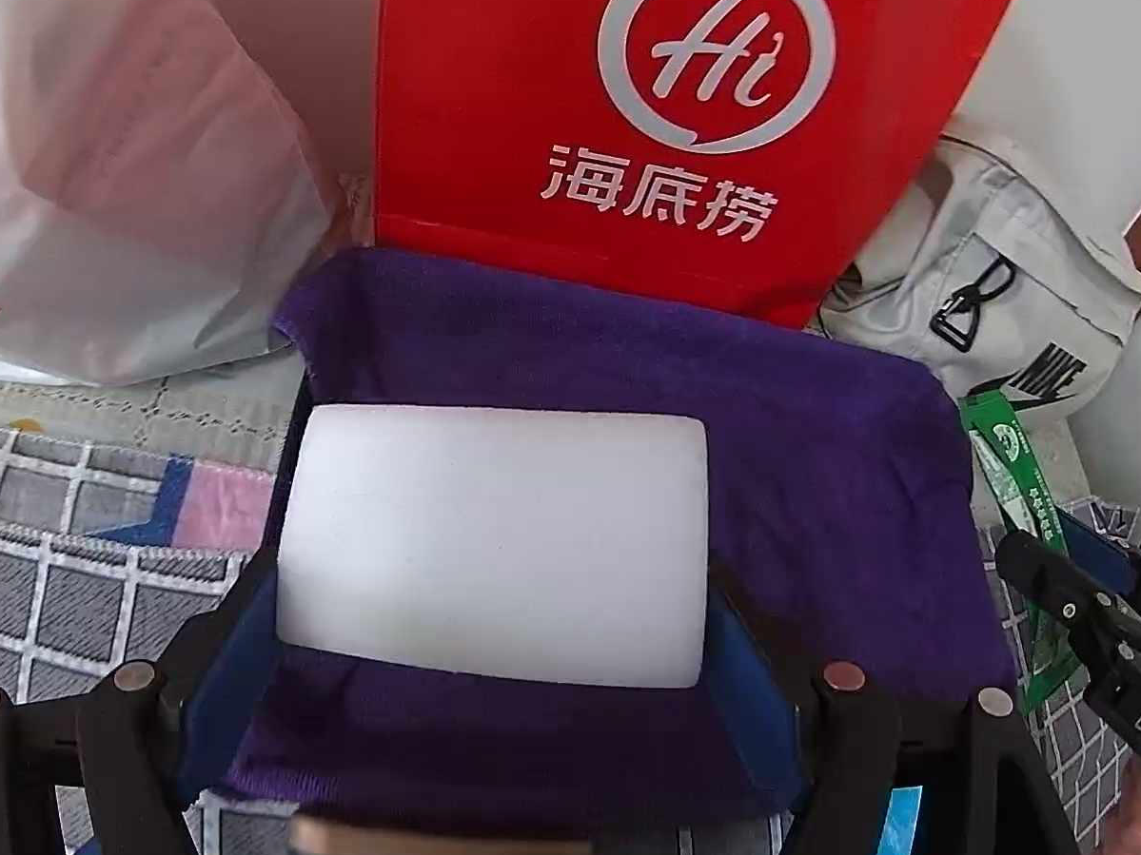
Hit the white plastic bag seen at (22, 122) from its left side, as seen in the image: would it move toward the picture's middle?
Yes
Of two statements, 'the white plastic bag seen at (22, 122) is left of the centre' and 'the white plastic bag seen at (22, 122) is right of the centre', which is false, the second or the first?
The second
